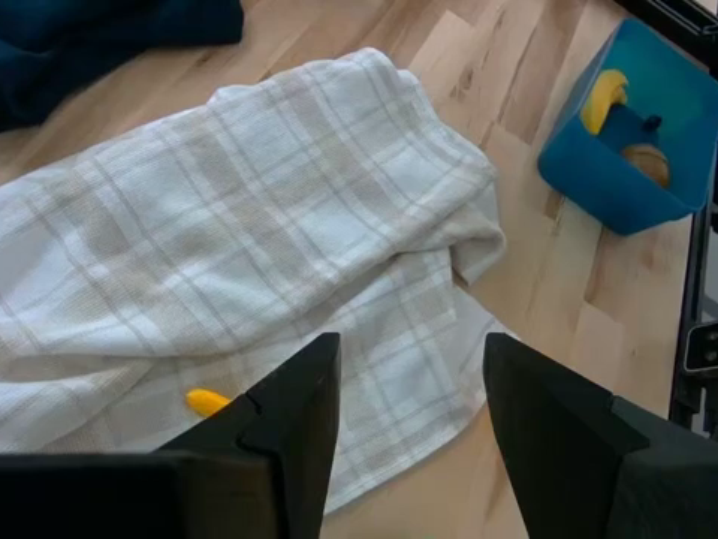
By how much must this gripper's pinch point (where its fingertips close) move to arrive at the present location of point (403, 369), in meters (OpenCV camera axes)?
(0.014, 0.044, 0.201)

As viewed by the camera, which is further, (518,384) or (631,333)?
(631,333)

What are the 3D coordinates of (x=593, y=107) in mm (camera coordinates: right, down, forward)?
(217, -150, 439)

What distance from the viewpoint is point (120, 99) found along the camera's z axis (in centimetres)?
33.3

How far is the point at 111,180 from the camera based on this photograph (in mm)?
272

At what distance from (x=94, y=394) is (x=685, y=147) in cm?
51.9

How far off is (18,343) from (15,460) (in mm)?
236

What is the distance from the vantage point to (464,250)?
34.8cm

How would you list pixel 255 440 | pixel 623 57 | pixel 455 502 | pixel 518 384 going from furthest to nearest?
1. pixel 623 57
2. pixel 455 502
3. pixel 518 384
4. pixel 255 440

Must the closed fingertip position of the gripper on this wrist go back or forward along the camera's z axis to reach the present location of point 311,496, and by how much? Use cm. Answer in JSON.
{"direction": "back", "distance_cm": 3.2}

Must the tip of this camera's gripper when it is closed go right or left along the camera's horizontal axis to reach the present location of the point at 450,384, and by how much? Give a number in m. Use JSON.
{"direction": "right", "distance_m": 0.045}

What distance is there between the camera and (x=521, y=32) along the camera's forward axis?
50.3 cm

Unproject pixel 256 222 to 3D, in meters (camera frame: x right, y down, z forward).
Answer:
(-0.063, -0.029, 0.304)

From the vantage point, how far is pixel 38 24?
29.5cm

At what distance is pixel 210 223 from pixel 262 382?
0.744ft

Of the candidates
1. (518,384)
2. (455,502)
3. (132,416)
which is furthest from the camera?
(455,502)

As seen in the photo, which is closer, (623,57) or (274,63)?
(274,63)

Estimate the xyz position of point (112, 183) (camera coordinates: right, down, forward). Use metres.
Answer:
(-0.136, -0.047, 0.272)

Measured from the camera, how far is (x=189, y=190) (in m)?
0.290

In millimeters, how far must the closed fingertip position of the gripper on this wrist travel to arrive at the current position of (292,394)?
42

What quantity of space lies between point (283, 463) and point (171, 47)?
0.377 meters

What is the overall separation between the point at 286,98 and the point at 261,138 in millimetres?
38

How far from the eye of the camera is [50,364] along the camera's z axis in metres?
0.232

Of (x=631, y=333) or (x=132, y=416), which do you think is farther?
(x=631, y=333)

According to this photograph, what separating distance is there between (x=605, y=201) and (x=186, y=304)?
34.2cm

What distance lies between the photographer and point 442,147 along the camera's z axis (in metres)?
0.376

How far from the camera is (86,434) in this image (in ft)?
0.797
